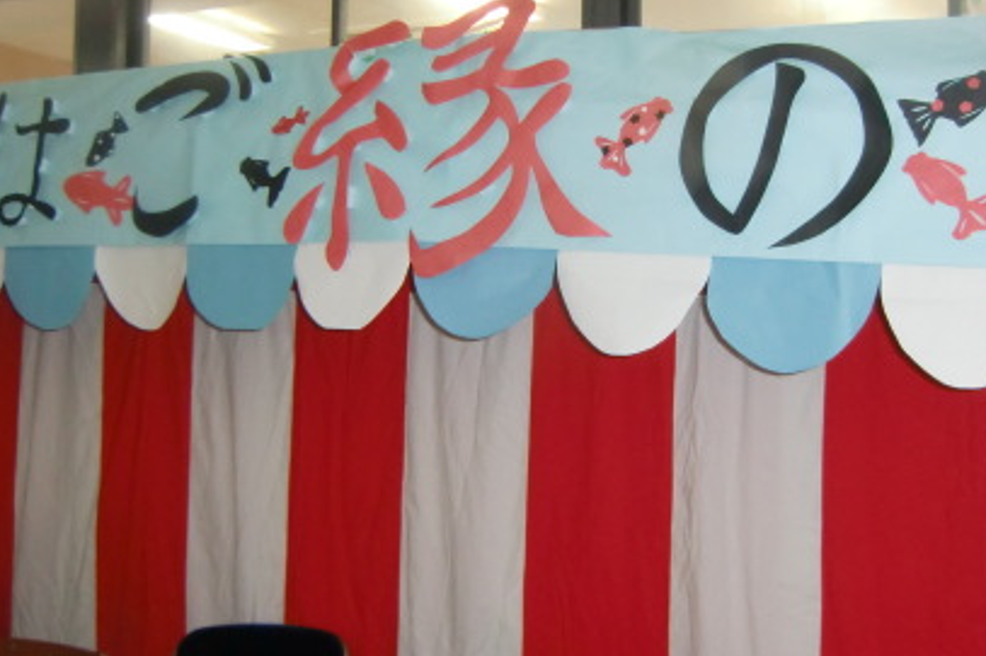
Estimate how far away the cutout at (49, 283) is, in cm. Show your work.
Opposite edges: (5, 286), (92, 286)
Real span ≈ 28.0 cm
Span in the image = 92 − 5 = 87 px
Focal length ≈ 1070 px
Distance = focal length × real span / span in the image = 1070 × 28.0 / 87 = 344.4 cm
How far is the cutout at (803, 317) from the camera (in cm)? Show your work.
Opposite edges: (704, 304), (871, 311)
Real span ≈ 38.9 cm
Span in the image = √((871 − 704)² + (311 − 304)²) = 167 px
Distance = focal length × real span / span in the image = 1070 × 38.9 / 167 = 249.2 cm
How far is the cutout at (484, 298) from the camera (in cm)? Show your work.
Opposite edges: (422, 306), (555, 254)
Real span ≈ 37.6 cm
Span in the image = √((555 − 422)² + (306 − 254)²) = 143 px
Distance = focal length × real span / span in the image = 1070 × 37.6 / 143 = 281.3 cm
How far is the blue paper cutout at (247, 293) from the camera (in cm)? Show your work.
Opposite edges: (186, 288), (292, 288)
Real span ≈ 30.9 cm
Span in the image = 292 − 186 = 106 px
Distance = focal length × real span / span in the image = 1070 × 30.9 / 106 = 311.9 cm
